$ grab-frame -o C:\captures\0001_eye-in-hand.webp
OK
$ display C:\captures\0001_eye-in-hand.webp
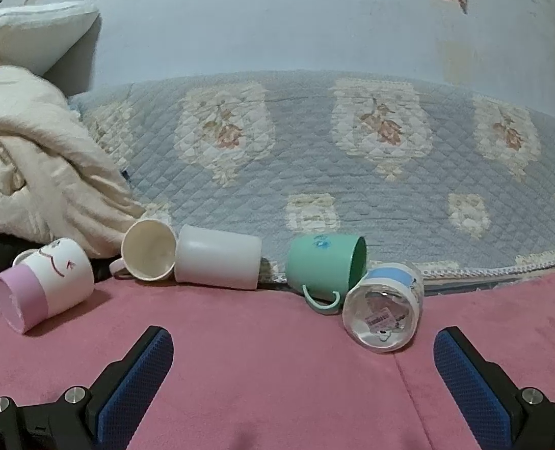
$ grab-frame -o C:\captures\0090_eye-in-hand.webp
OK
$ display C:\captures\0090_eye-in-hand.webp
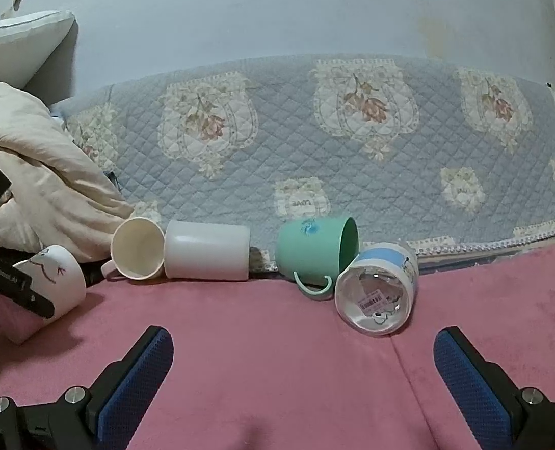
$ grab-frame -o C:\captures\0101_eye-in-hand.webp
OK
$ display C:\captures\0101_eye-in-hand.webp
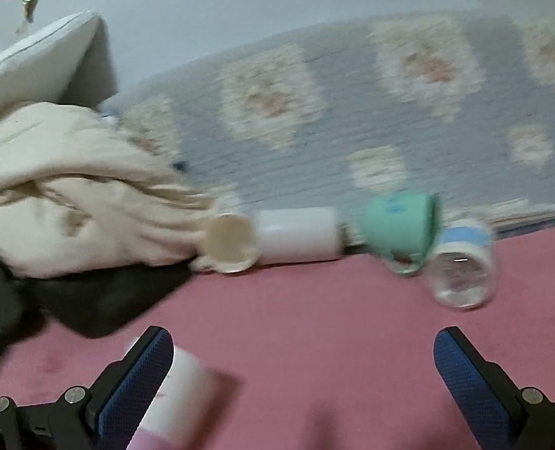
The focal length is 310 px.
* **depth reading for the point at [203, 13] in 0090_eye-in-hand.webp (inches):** 22.8
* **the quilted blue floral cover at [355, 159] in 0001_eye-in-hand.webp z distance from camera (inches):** 20.8
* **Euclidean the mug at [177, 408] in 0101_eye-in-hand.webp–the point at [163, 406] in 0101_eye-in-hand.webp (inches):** 0.5
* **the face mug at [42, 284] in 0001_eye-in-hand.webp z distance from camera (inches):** 9.5
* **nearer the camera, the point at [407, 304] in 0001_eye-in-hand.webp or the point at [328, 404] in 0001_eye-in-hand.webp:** point at [328, 404] in 0001_eye-in-hand.webp
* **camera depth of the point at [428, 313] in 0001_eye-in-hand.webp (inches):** 14.0
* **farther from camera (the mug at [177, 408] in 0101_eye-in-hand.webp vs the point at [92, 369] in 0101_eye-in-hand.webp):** point at [92, 369] in 0101_eye-in-hand.webp
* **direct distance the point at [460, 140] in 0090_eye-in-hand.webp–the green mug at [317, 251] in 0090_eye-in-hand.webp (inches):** 14.7
